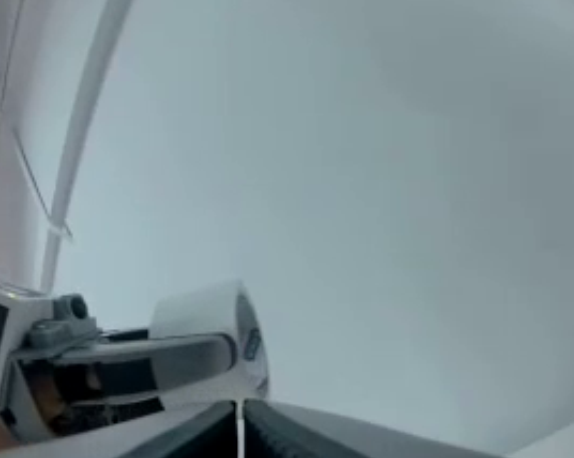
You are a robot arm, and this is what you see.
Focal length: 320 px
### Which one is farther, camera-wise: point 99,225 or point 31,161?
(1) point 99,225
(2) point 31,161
2

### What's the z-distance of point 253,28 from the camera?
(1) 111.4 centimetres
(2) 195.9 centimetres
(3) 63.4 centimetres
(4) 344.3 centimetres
3

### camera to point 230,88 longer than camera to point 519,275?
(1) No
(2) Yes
2

